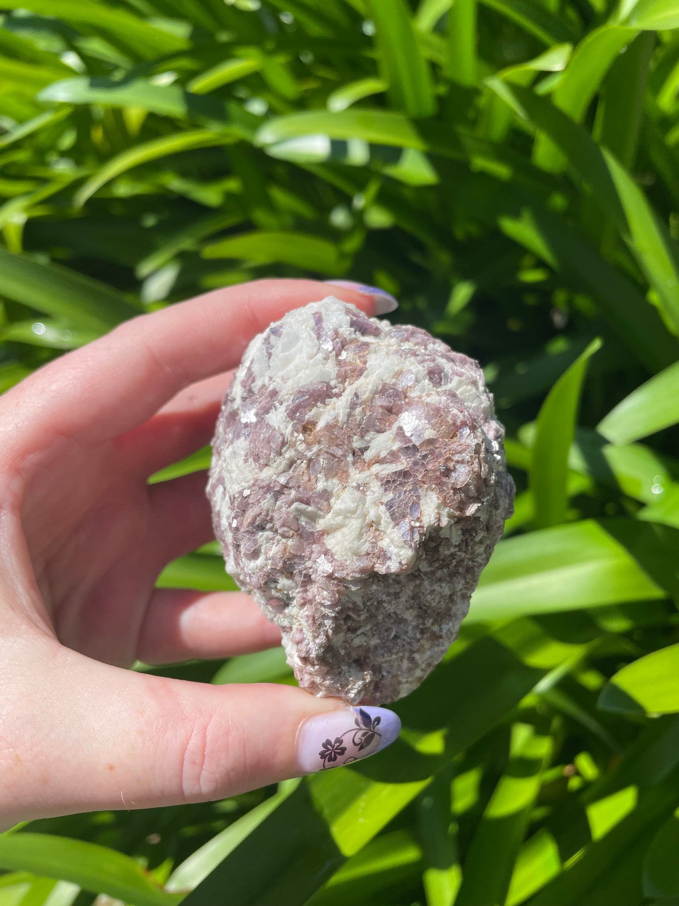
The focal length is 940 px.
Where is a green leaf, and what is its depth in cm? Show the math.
Location: (556, 443)
Edges: (540, 526), (594, 340)
Size in the image = √((594 - 540)² + (526 - 340)²) = 194 px
True size ≈ 6.5 cm
Distance = focal length × true size / size in the image = 940 × 6.5 / 194 = 31.5 cm
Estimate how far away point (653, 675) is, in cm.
28.6
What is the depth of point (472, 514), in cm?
23.9
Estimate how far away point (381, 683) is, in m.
0.26
